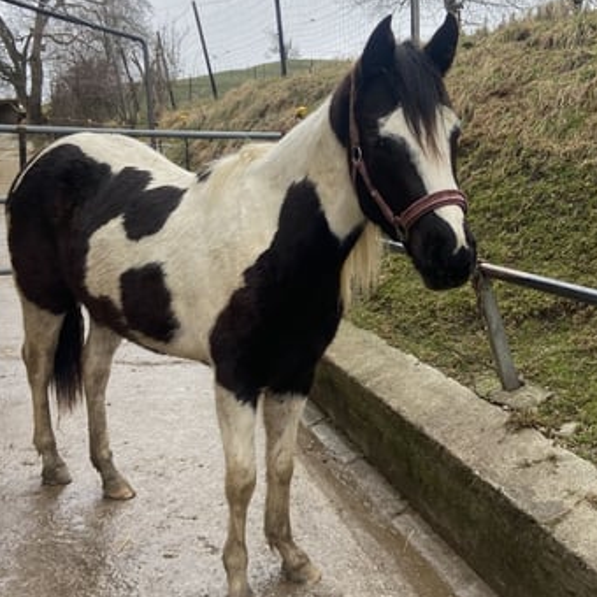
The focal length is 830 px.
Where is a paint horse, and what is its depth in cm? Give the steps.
Location: (234, 264)
Opposite edges: (34, 438), (455, 43)
Size in the image = √((455 - 34)² + (438 - 43)²) = 577 px
Actual size ≈ 151.5 cm
Depth = focal length · actual size / size in the image = 830 · 151.5 / 577 = 217.9 cm
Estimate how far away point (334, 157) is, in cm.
207.8
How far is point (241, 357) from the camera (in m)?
2.123
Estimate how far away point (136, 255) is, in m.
2.403
